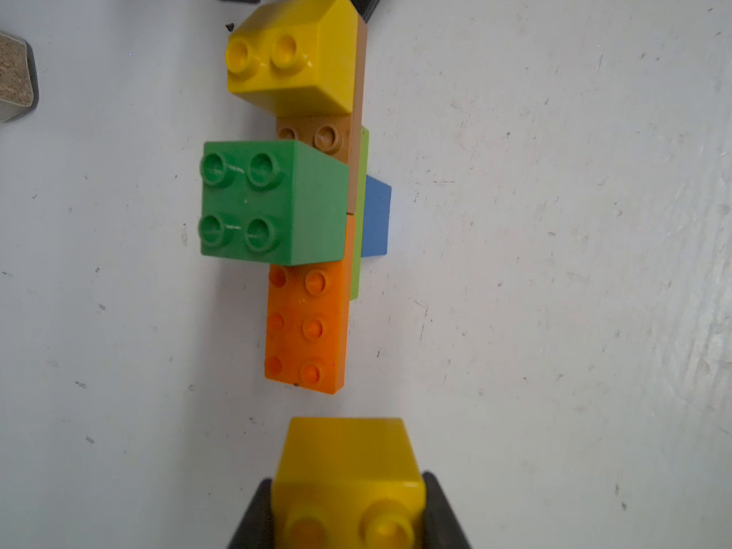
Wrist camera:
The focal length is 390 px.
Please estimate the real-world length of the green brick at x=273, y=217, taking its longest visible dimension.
4.3 cm
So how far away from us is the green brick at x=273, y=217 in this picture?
10.3 cm
